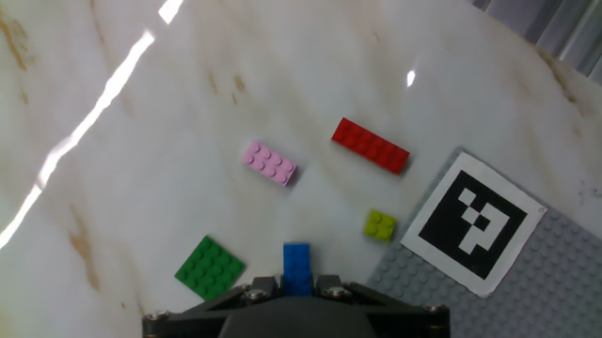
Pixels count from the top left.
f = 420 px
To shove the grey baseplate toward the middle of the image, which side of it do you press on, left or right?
Right
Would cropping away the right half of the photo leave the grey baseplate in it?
No
